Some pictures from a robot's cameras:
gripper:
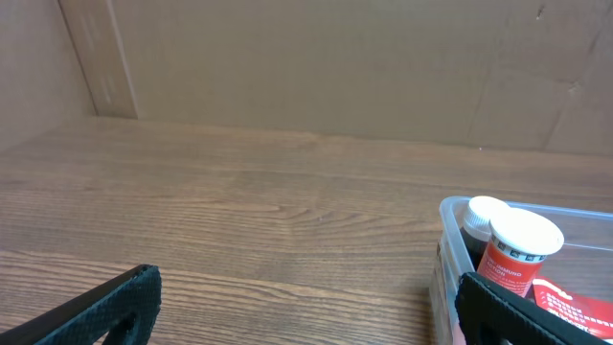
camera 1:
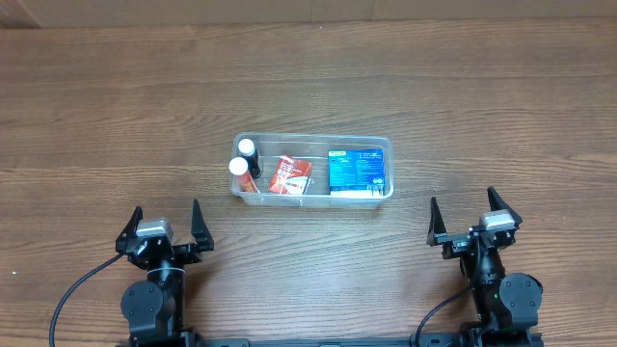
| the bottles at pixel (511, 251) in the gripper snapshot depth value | 16.0 cm |
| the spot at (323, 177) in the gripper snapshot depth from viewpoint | 47.5 cm |
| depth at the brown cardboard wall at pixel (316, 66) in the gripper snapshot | 55.2 cm |
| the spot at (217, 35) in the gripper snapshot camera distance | 54.3 cm |
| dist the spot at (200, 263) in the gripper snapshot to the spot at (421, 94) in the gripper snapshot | 46.0 cm |
